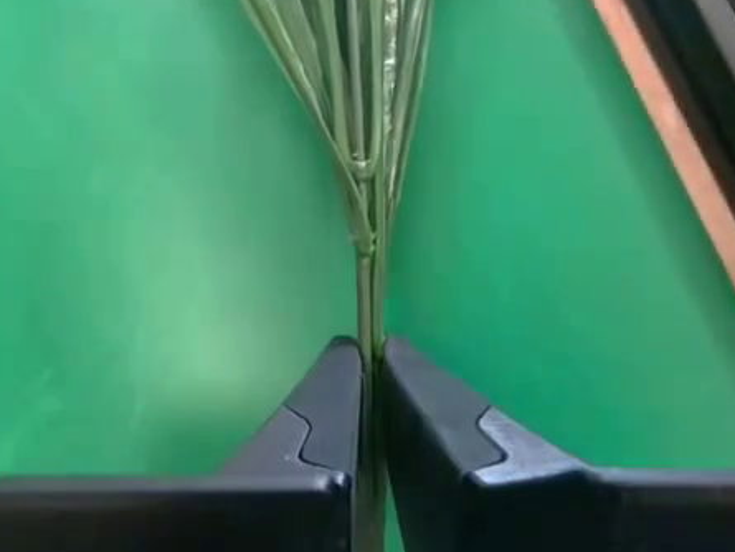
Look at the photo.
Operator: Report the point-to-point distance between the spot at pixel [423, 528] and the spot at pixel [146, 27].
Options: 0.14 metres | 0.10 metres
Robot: 0.14 metres
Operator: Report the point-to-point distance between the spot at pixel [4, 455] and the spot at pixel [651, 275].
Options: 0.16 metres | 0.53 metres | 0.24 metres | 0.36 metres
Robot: 0.16 metres
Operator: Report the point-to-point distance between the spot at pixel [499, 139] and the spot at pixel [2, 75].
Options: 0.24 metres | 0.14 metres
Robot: 0.14 metres
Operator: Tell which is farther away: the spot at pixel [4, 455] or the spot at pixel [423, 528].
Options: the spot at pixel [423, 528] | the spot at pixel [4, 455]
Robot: the spot at pixel [4, 455]
